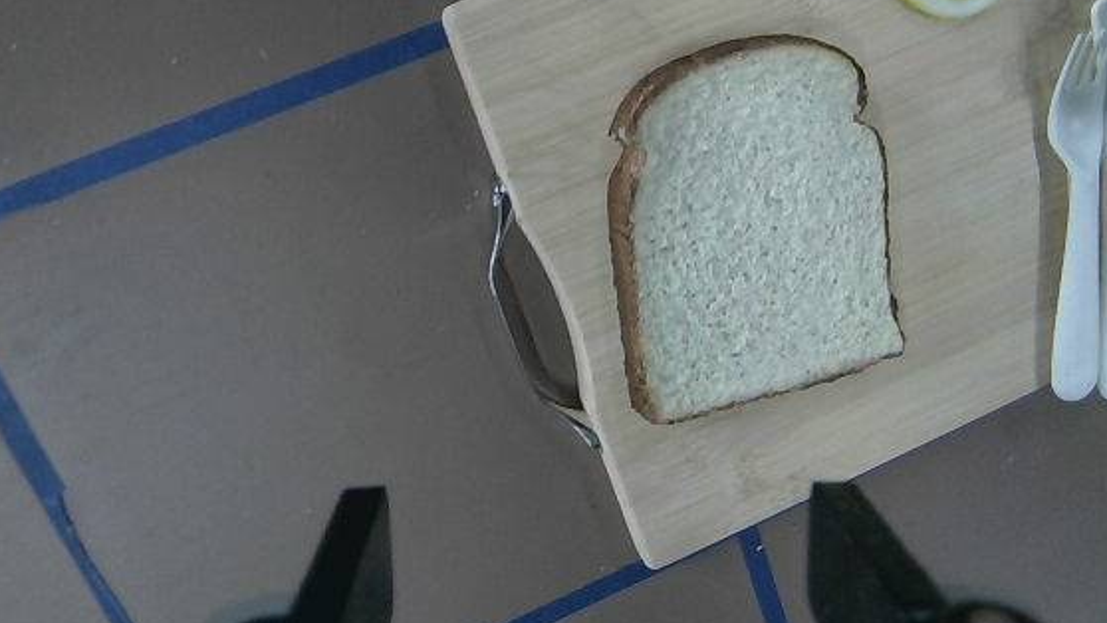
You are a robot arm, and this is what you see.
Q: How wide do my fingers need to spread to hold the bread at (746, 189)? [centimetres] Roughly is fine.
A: 10 centimetres
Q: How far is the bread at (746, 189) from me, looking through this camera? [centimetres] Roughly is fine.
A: 33 centimetres
